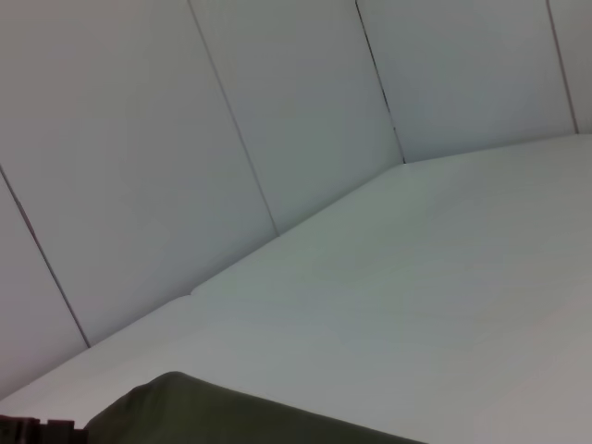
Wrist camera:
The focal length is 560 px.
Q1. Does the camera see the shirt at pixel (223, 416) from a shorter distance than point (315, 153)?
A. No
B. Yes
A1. B.

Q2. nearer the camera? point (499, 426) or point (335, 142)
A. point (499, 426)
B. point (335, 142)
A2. A.

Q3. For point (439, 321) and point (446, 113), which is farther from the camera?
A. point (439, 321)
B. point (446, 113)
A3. B.

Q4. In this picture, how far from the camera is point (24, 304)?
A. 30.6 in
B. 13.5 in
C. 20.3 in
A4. A.

